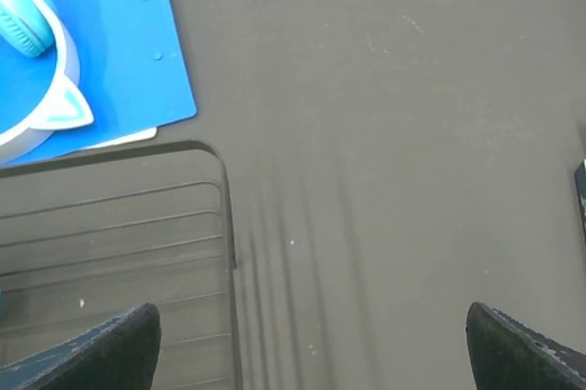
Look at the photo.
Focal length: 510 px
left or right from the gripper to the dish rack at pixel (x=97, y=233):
left
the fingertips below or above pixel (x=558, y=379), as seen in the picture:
above
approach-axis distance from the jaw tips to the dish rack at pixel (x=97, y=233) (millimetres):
195
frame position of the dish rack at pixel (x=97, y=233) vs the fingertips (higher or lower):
higher
